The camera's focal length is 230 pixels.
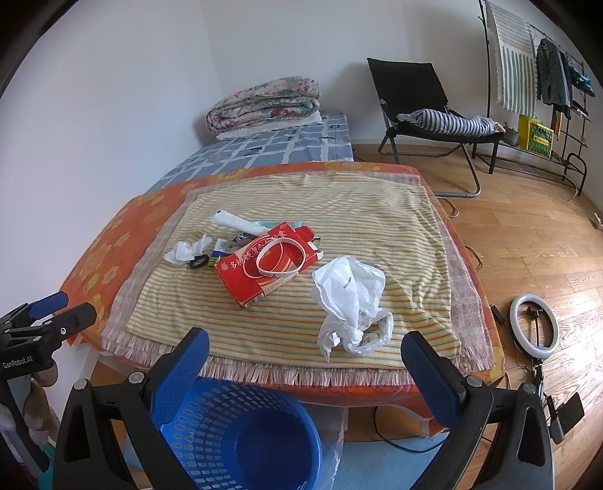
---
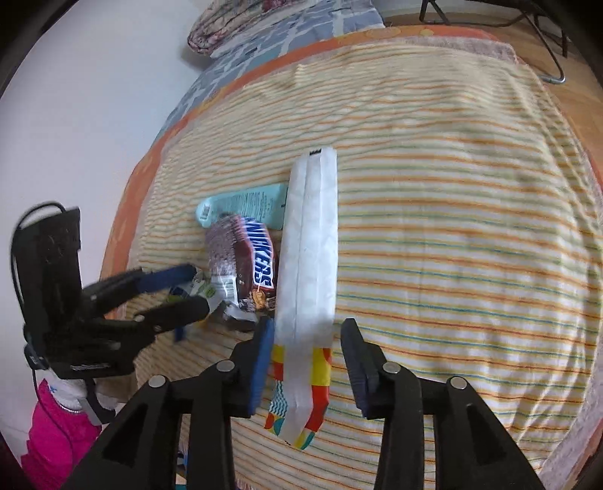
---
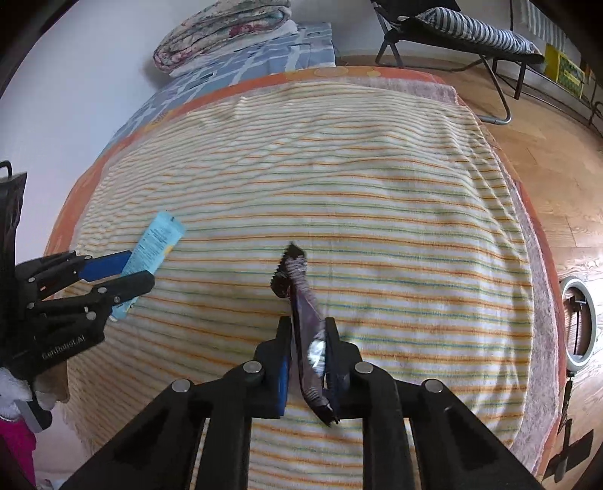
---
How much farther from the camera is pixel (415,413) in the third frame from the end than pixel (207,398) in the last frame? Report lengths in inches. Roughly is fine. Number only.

10

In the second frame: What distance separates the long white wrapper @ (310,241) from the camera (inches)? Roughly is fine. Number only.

5

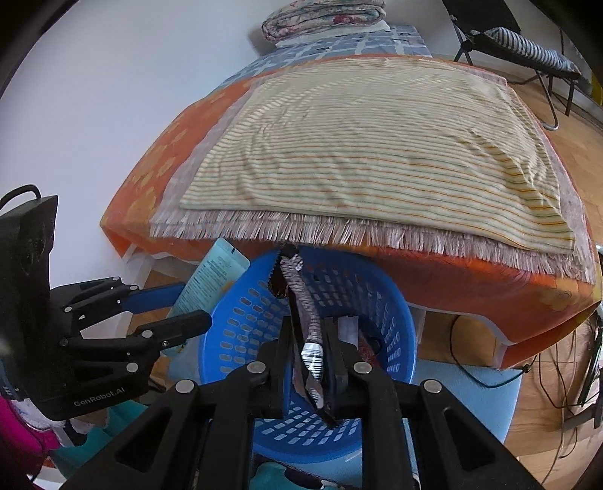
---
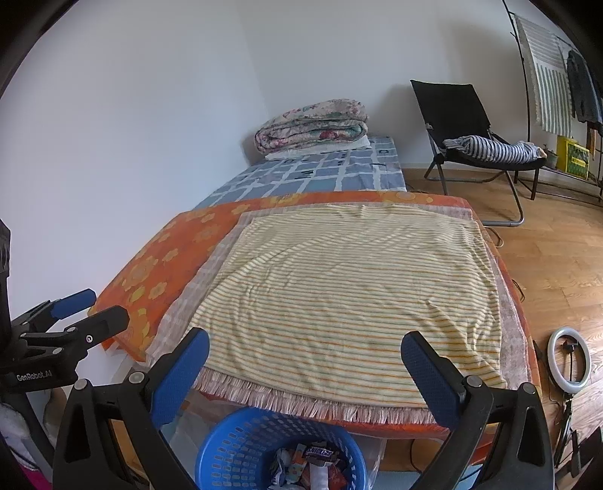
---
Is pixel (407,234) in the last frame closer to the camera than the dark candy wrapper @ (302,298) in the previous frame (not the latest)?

nope

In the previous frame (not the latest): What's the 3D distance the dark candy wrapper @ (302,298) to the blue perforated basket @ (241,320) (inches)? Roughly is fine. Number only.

10

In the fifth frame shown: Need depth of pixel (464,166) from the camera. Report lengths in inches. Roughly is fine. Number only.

58

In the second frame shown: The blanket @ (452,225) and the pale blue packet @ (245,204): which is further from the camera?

pale blue packet

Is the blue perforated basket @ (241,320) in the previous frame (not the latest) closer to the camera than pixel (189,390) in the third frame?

nope

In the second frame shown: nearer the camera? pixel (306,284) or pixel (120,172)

pixel (306,284)

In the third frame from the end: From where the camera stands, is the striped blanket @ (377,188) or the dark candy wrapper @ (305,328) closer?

dark candy wrapper

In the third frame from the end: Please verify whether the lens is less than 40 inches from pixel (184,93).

yep

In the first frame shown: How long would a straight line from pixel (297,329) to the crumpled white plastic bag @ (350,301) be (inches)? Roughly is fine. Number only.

4

